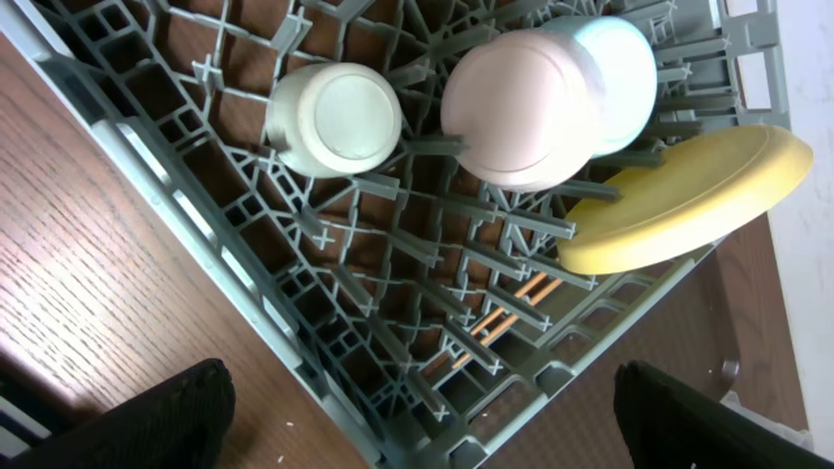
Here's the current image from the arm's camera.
Depth aside, aligning with the pink bowl at (523, 107) needs a move of 0.069 metres to the right and 0.026 metres up.
The sideways and vertical offset from the gripper's axis to the cup at (334, 120) is 0.045 metres to the left and 0.028 metres up.
Projected onto the approach axis, the distance from the fingertips to the pink bowl at (523, 107) comes to 0.217 metres.
